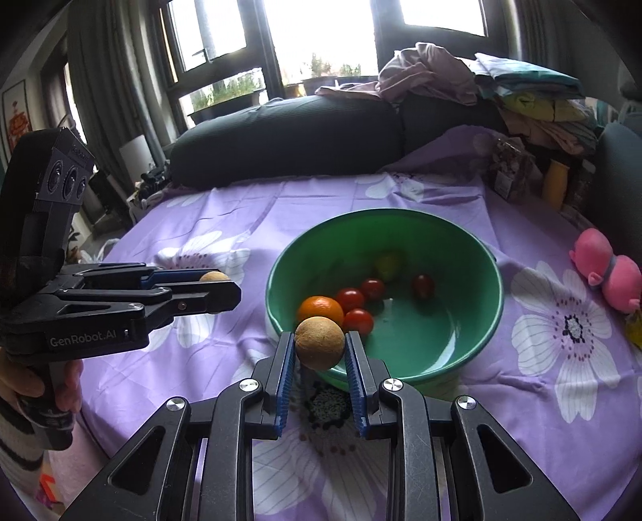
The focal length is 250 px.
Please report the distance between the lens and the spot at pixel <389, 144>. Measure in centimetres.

Approximately 52.6 centimetres

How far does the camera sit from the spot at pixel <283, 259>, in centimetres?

Approximately 23.5 centimetres

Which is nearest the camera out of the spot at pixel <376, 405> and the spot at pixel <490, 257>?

The spot at pixel <376, 405>

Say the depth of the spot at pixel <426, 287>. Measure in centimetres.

Approximately 24.7 centimetres

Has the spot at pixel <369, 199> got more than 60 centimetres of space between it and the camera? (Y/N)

N

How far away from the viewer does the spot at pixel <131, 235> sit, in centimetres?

Approximately 54.6 centimetres

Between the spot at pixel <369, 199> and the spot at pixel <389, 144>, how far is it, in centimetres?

Approximately 21.6 centimetres

